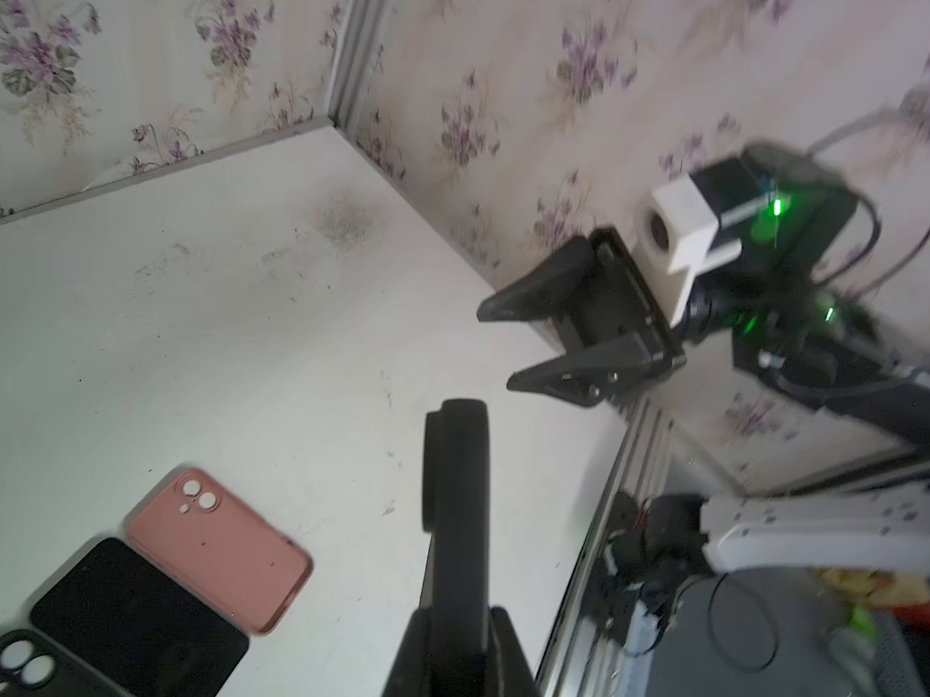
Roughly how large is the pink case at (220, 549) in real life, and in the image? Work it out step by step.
Actual span ≈ 15.1 cm
Edges: (154, 497), (289, 604)
Apparent span = √((289 − 154)² + (604 − 497)²) = 172 px
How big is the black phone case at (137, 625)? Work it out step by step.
Actual span ≈ 14.5 cm
Edges: (66, 575), (222, 685)
Apparent span = √((222 − 66)² + (685 − 575)²) = 191 px
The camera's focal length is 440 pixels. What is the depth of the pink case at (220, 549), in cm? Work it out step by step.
Depth = focal length × actual span / apparent span = 440 × 15.1 / 172 = 38.6 cm
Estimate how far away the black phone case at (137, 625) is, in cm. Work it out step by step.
Depth = focal length × actual span / apparent span = 440 × 14.5 / 191 = 33.4 cm
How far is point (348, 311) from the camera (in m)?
0.59
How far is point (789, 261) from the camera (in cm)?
27.9
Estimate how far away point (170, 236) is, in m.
0.52
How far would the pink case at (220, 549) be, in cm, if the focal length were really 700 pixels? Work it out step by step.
Depth = focal length × actual span / apparent span = 700 × 15.1 / 172 = 61.5 cm
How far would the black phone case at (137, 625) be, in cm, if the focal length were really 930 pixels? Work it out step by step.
Depth = focal length × actual span / apparent span = 930 × 14.5 / 191 = 70.6 cm
